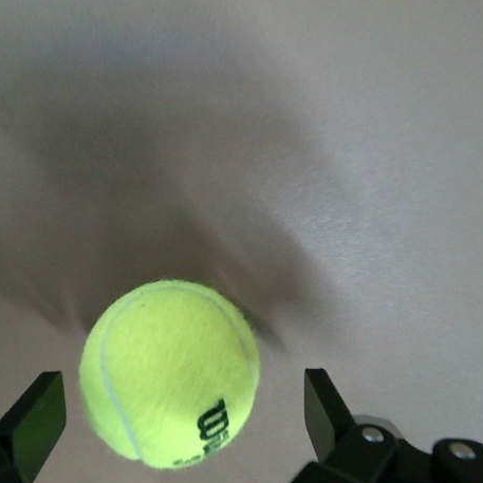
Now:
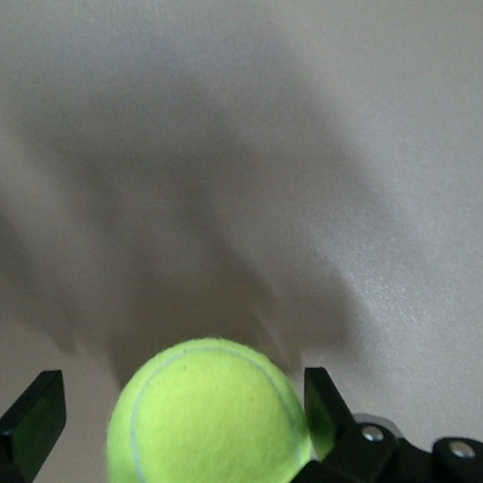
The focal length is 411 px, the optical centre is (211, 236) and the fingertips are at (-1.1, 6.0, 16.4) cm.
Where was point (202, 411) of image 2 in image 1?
[163, 338]
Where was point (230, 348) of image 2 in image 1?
[182, 285]
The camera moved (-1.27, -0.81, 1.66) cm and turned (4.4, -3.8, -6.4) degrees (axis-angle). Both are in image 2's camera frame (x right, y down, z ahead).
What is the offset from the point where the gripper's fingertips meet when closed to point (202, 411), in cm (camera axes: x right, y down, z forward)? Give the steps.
In image 1: (163, 338)
Lens distortion: small
With the camera's turn undone = (163, 338) rotated by (-4.4, 3.8, 6.4) degrees = (177, 367)
Parallax in y = 367 - 411 = -44 px
Pixels from centre = 367 - 236 = 131 px
Depth = (focal length × move down - pixels from centre × move ahead) / parallax = (411 × (-0.81) - 131 × 1.66) / (-44) = (-332.91 - 217.46) / (-44) = -550.37 / (-44) = 12.5 cm
Right of the camera = (x - centre x) × depth / focal length = (202 - 211) × 12.5 / 411 = -0.3 cm
Down from the camera = (y - centre y) × depth / focal length = (411 - 236) × 12.5 / 411 = 5.3 cm
From the fingertips = (right, down, depth) - fingertips = (-0.3, 5.3, 12.5) - (-1.1, 6.0, 16.4) = (0.8, -0.7, -3.9) cm
Between the fingers? maybe
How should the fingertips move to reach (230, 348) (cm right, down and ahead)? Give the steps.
In image 1: (182, 285)
Lens distortion: small
With the camera's turn undone = (182, 285) rotated by (-4.4, 3.8, 6.4) degrees = (202, 315)
Parallax in y = 315 - 348 = -33 px
Pixels from centre = 315 - 236 = 79 px
Depth = (focal length × move down - pixels from centre × move ahead) / parallax = (411 × (-0.81) - 79 × 1.66) / (-33) = (-332.91 - 131.14) / (-33) = -464.05 / (-33) = 14.1 cm
Right of the camera = (x - centre x) × depth / focal length = (230 - 211) × 14.1 / 411 = 0.7 cm
Down from the camera = (y - centre y) × depth / focal length = (348 - 236) × 14.1 / 411 = 3.8 cm
From the fingertips = (right, down, depth) - fingertips = (0.7, 3.8, 14.1) - (-1.1, 6.0, 16.4) = (1.8, -2.2, -2.3) cm
Between the fingers? no
